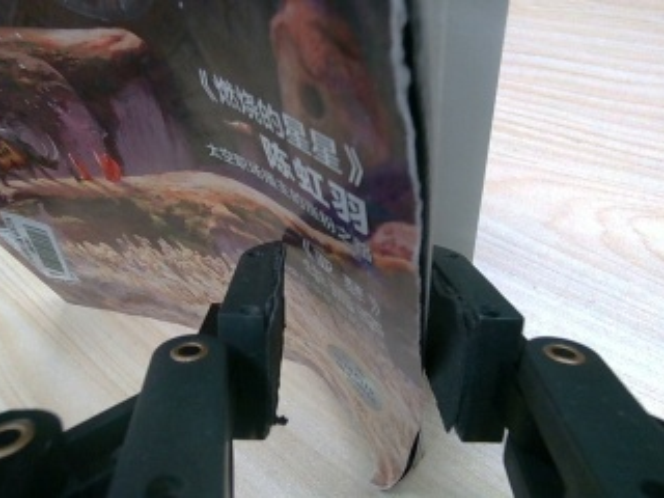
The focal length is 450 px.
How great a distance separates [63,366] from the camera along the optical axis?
193mm

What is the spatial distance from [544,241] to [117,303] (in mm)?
190

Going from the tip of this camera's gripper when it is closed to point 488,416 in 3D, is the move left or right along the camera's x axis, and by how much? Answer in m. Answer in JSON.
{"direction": "right", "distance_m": 0.024}

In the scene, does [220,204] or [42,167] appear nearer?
[220,204]

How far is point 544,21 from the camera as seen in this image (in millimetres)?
303

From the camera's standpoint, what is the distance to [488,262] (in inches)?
7.67

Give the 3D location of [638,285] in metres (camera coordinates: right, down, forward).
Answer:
(0.117, 0.014, 0.178)

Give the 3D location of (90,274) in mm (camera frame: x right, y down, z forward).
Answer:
(-101, 11, 184)

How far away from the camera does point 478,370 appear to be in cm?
7.5

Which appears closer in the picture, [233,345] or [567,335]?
[233,345]

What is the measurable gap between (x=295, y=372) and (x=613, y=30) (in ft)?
0.929

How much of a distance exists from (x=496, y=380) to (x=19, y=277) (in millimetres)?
248

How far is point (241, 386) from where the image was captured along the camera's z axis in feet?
0.241

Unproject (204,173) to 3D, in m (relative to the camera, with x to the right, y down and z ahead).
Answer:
(-0.029, -0.017, 0.101)

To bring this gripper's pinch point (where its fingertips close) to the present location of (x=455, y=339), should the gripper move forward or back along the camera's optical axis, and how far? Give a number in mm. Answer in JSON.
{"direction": "back", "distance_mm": 34}

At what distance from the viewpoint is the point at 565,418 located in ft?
0.189

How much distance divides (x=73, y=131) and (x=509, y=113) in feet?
0.725

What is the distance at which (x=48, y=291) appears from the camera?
22.1 cm

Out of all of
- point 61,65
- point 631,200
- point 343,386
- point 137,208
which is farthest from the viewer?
point 631,200

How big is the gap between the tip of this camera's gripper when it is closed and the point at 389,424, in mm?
54

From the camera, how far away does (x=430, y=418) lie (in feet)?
0.522

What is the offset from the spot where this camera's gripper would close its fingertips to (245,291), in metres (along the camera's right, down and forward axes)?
(-0.018, 0.001, -0.035)

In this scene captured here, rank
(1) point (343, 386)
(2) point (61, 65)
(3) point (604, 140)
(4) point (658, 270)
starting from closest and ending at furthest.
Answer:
(2) point (61, 65) < (1) point (343, 386) < (4) point (658, 270) < (3) point (604, 140)

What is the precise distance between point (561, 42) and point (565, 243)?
0.528 feet

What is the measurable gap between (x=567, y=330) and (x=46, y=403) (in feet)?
0.691

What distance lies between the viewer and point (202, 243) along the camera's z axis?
0.138 metres

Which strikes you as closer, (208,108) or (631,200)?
(208,108)
